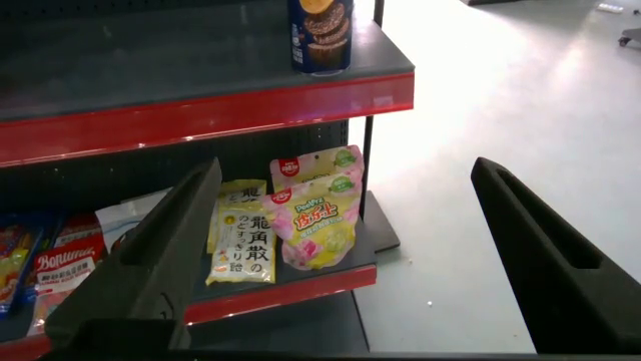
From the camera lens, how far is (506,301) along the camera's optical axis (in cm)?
121.5

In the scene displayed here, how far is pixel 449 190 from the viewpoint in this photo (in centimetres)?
159.4

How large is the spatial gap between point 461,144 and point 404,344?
1156mm

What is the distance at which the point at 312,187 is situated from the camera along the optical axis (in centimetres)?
56.8

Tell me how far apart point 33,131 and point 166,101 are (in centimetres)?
12.7

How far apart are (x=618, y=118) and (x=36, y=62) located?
2740mm

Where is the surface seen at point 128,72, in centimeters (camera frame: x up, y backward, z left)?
(12.6, -37.2, 21.8)

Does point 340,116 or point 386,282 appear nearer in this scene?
point 340,116

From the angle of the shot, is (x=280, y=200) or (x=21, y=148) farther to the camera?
(x=280, y=200)

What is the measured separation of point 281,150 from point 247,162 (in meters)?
0.092

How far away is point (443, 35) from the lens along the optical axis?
2714 millimetres

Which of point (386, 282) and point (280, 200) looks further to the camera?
point (386, 282)

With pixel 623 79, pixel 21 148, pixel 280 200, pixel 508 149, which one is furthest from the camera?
pixel 623 79

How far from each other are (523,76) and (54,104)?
2696mm

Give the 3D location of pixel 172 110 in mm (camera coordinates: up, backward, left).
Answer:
(72, -328, 147)

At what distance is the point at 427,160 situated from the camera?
5.675 ft

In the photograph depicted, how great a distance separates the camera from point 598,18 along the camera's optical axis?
2.965m

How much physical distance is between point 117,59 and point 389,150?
1.525 metres

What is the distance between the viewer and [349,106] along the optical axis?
36.8 cm

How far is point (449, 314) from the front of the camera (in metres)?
1.182

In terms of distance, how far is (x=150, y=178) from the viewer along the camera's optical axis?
79.7 centimetres

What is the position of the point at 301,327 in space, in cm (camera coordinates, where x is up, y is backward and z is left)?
(-46.3, -103.9, 5.2)

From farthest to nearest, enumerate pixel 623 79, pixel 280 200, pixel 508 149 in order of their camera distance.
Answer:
pixel 623 79 → pixel 508 149 → pixel 280 200
